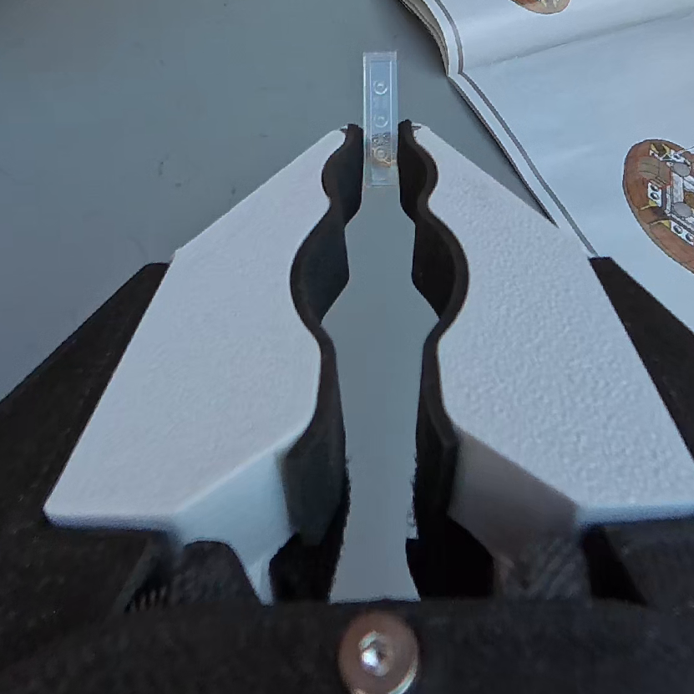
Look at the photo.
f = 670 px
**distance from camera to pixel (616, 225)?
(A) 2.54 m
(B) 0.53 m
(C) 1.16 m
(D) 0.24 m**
(D) 0.24 m

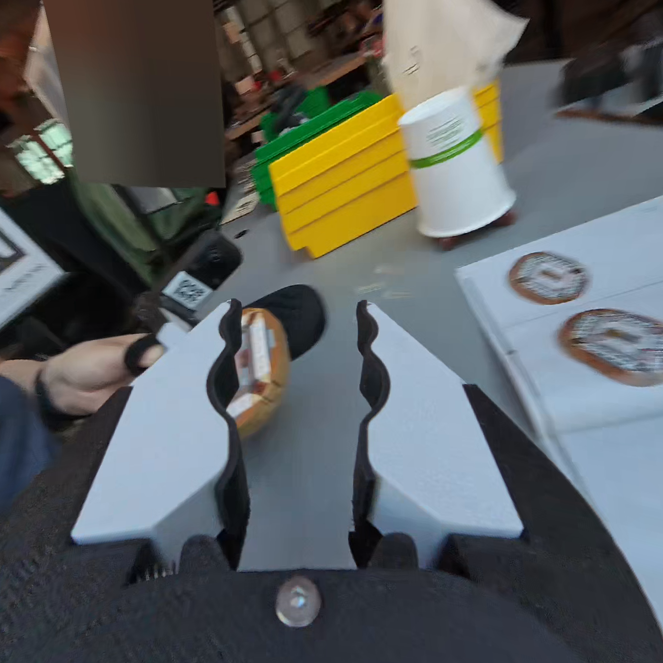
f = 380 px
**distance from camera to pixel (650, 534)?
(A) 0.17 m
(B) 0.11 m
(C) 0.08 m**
(A) 0.17 m

